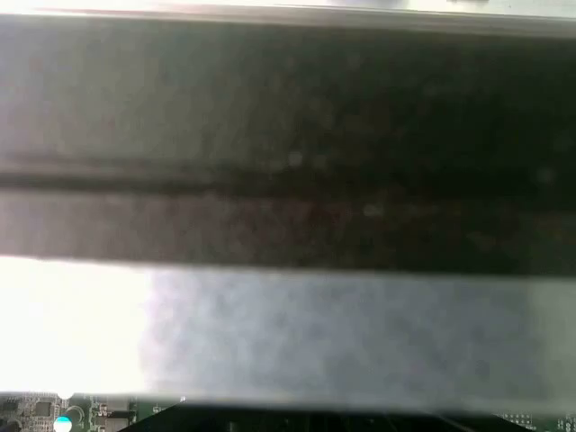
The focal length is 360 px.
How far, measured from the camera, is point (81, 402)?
6.33 inches

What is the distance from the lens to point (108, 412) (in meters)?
0.16
